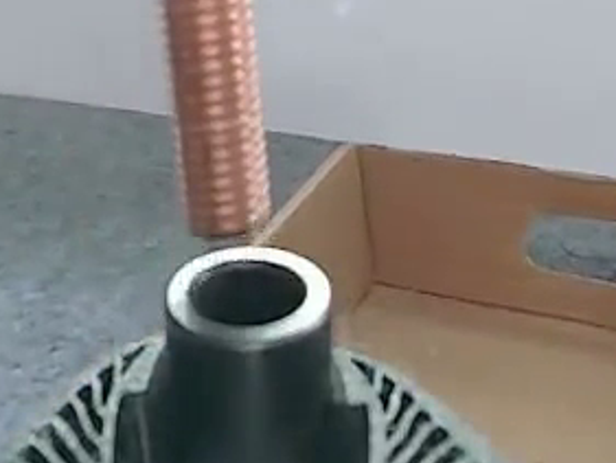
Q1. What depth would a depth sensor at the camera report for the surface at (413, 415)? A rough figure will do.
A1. about 109 mm

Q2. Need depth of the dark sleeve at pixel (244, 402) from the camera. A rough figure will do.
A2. about 109 mm

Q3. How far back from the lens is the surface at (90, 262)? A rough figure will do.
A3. about 473 mm

